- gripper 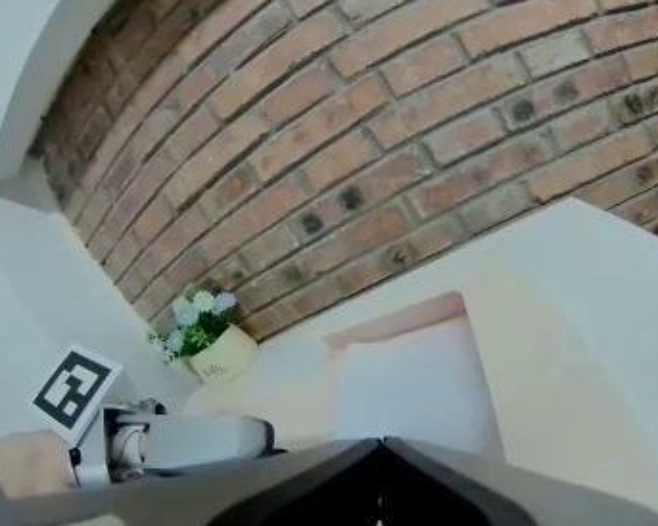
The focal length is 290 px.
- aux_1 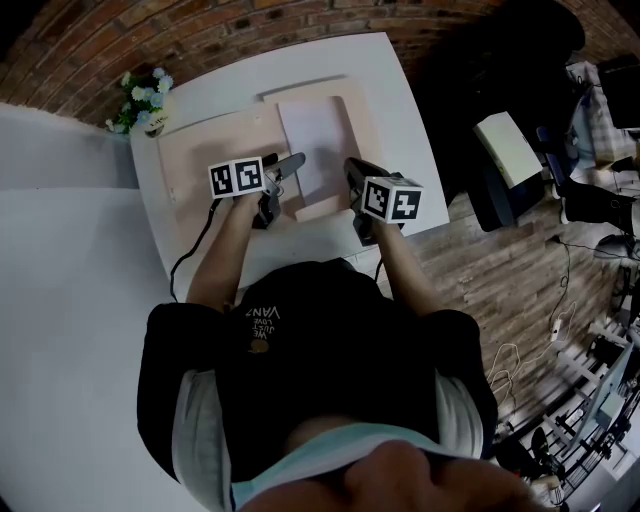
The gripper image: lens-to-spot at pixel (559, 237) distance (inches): 11
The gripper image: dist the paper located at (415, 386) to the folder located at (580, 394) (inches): 6
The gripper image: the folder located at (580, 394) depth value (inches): 4
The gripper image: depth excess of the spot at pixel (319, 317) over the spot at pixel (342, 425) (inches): 11
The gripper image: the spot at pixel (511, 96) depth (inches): 13
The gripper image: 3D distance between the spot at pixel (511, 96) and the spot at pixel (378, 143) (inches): 8
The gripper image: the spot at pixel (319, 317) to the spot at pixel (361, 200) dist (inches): 9
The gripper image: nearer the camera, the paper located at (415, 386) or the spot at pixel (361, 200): paper located at (415, 386)
